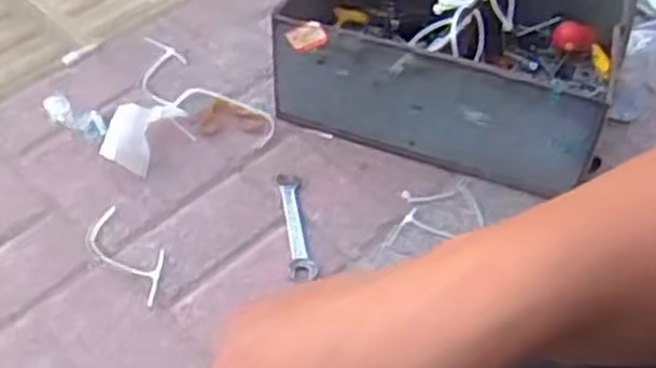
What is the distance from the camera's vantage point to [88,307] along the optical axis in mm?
921

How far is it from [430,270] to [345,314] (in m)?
0.038

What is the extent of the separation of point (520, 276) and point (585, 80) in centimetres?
89.5

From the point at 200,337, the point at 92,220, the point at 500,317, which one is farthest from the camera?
the point at 92,220

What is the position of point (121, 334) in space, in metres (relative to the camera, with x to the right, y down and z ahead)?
(-0.224, 0.163, 0.906)

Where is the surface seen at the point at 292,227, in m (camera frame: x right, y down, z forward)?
(-0.042, 0.052, 0.997)

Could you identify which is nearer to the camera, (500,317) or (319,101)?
(500,317)

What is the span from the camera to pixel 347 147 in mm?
1088

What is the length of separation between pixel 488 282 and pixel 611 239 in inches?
1.96

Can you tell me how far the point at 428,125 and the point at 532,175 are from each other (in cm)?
14.0

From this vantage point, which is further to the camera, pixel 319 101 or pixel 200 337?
pixel 319 101

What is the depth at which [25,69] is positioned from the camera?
3.725 feet

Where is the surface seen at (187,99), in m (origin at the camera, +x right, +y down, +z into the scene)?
(-0.183, -0.110, 1.105)

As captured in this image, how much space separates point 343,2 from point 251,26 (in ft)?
0.455

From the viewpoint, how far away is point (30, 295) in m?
0.921

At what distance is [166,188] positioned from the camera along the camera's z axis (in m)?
1.035

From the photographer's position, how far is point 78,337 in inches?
35.43

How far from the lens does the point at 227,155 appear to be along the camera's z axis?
107.7 cm

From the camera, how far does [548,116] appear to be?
3.091ft

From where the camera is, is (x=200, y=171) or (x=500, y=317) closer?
(x=500, y=317)

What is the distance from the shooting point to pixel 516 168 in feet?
3.328

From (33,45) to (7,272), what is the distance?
0.371m

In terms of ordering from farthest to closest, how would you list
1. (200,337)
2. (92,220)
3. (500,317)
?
1. (92,220)
2. (200,337)
3. (500,317)
